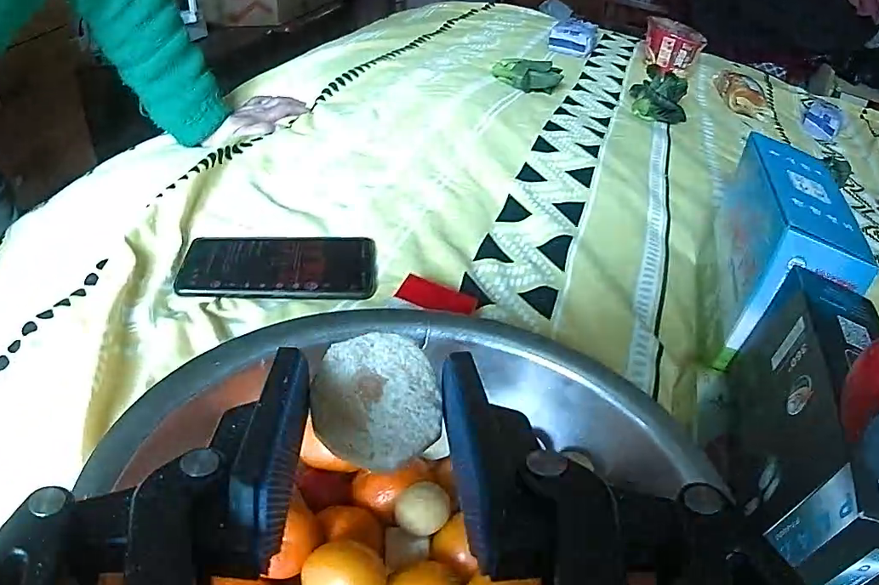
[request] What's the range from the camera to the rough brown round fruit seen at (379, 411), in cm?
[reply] 11.3 cm
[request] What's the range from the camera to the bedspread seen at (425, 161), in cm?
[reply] 57.7 cm
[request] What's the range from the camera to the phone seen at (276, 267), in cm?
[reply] 42.2 cm
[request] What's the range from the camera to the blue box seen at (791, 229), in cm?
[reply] 24.8 cm
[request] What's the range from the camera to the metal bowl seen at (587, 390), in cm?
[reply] 25.5 cm
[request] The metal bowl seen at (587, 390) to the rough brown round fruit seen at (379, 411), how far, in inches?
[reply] 7.3 in
